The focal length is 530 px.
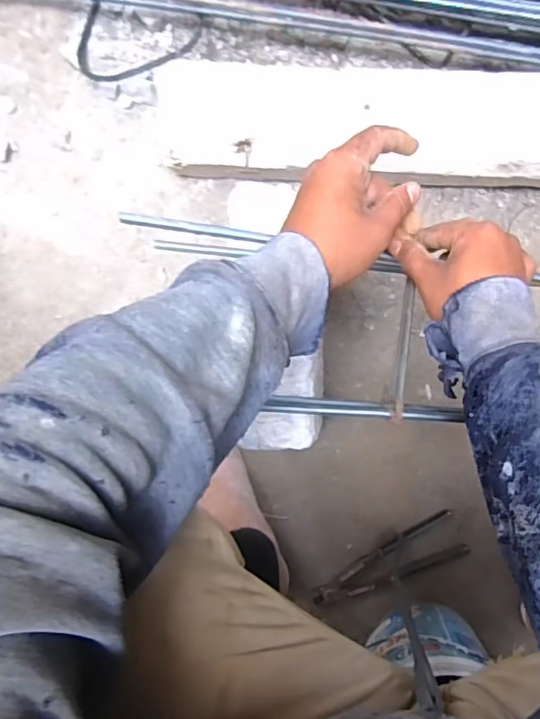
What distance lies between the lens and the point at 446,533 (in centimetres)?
66.0

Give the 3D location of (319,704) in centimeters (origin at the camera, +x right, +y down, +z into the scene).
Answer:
(3.3, 23.9, 33.0)

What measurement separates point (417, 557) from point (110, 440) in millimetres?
545

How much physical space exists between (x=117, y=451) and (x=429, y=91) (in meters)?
0.56

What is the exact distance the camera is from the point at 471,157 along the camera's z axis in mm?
621

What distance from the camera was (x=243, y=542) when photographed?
0.61 m

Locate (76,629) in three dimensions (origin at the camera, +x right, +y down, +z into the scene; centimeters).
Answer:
(-7.2, 10.3, 20.0)

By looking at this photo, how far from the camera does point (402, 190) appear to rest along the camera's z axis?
395 millimetres

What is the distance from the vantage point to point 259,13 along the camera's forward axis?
2.206ft

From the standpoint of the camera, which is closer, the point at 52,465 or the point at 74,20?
the point at 52,465

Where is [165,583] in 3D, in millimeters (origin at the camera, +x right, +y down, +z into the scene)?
(-59, 133, 305)

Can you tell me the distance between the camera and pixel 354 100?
64.8cm

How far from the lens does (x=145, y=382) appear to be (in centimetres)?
27.2

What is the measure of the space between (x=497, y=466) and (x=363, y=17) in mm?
574

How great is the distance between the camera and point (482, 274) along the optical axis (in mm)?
349

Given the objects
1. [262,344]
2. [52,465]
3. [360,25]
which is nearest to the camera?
[52,465]

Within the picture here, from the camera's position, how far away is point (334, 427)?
27.07 inches

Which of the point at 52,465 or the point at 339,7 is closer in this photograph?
the point at 52,465

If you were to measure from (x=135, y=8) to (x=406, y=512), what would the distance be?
0.69 metres

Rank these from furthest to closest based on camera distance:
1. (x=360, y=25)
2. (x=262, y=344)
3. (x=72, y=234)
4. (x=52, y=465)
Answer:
(x=72, y=234), (x=360, y=25), (x=262, y=344), (x=52, y=465)

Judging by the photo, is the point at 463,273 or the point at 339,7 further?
the point at 339,7

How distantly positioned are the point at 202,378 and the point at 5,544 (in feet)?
0.41

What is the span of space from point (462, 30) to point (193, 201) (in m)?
0.37
